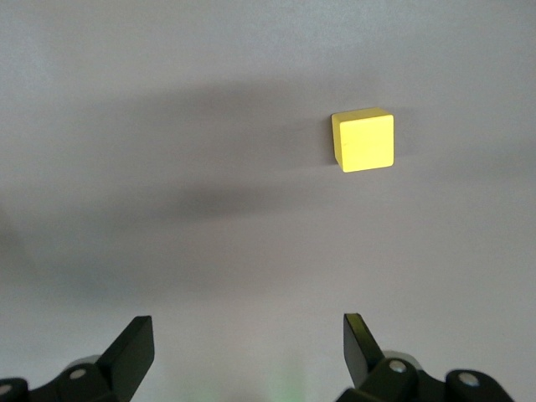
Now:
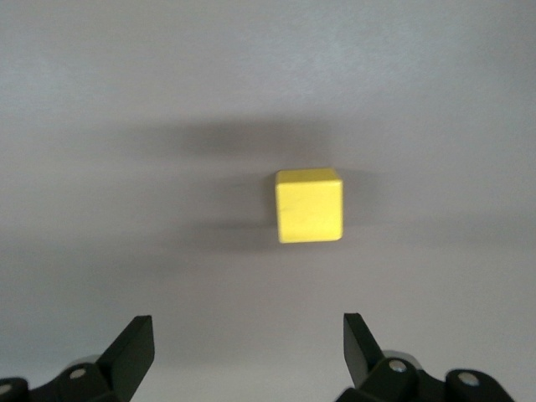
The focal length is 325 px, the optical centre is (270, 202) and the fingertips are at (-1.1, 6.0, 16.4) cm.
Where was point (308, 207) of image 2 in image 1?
[366, 141]
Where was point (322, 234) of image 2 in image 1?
[377, 162]
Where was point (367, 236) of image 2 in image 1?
[410, 164]
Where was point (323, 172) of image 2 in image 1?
[374, 111]
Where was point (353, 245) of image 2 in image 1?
[399, 173]
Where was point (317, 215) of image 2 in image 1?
[374, 146]
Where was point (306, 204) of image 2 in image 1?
[364, 138]
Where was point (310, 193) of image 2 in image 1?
[367, 128]
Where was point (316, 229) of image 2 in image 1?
[373, 158]
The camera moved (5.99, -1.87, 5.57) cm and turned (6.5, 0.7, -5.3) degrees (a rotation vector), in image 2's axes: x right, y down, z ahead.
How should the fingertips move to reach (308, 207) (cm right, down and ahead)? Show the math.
Same point in image 1: (366, 141)
Lens distortion: small
Without the rotation = (366, 141) rotated by (-6.5, -0.7, 5.3) degrees = (364, 187)
Shift in x = 364 - 308 = 56 px
Pixels from centre = 364 - 270 = 94 px
Depth = (focal length * move right - pixels from centre * move ahead) / shift = (325 * 5.99 - 94 * 5.57) / 56 = (1946.75 - 523.58) / 56 = 1423.17 / 56 = 25.4 cm
Right of the camera = (x - centre x) * depth / focal length = (308 - 270) * 25.4 / 325 = 3.0 cm
Down from the camera = (y - centre y) * depth / focal length = (207 - 202) * 25.4 / 325 = 0.4 cm
From the fingertips = (right, down, depth) - fingertips = (3.0, 0.4, 25.4) - (-1.1, 6.0, 16.4) = (4.1, -5.6, 9.0) cm
Would the fingertips close on that exact spot? no
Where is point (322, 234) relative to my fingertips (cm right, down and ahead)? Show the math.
Same point in image 1: (377, 162)
Lens distortion: small
Without the rotation = (377, 162) rotated by (-6.5, -0.7, 5.3) degrees = (374, 209)
Shift in x = 374 - 322 = 52 px
Pixels from centre = 374 - 270 = 104 px
Depth = (focal length * move right - pixels from centre * move ahead) / shift = (325 * 5.99 - 104 * 5.57) / 52 = (1946.75 - 579.28) / 52 = 1367.47 / 52 = 26.3 cm
Right of the camera = (x - centre x) * depth / focal length = (322 - 270) * 26.3 / 325 = 4.2 cm
Down from the camera = (y - centre y) * depth / focal length = (234 - 202) * 26.3 / 325 = 2.6 cm
From the fingertips = (right, down, depth) - fingertips = (4.2, 2.6, 26.3) - (-1.1, 6.0, 16.4) = (5.3, -3.4, 9.9) cm
Would the fingertips close on that exact spot? no
